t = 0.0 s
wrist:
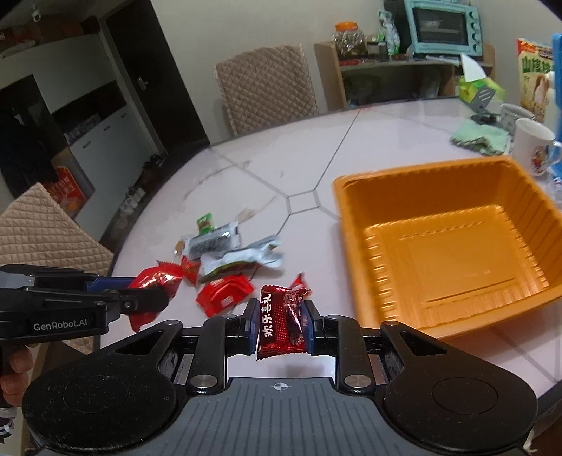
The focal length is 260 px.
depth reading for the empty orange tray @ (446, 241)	275 mm
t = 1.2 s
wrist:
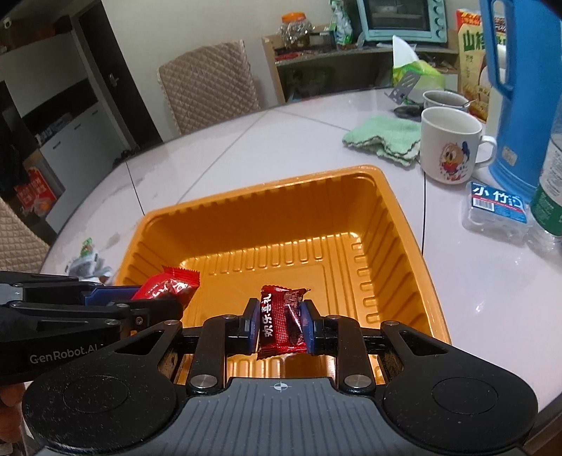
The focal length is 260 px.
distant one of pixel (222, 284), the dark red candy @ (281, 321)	pixel (222, 284)
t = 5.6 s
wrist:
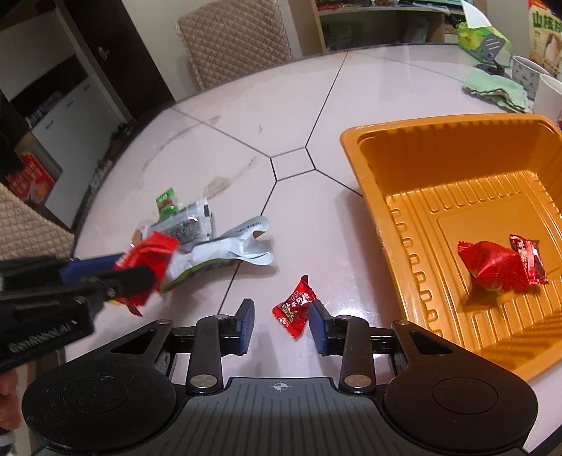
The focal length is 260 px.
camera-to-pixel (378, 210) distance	152 mm
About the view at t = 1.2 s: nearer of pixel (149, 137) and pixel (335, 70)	pixel (335, 70)
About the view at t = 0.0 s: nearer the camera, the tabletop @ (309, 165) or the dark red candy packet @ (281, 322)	the dark red candy packet
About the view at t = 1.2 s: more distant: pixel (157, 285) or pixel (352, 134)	pixel (352, 134)
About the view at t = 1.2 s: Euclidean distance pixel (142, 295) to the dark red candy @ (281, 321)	97 mm
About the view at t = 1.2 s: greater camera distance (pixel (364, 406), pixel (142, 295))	pixel (142, 295)
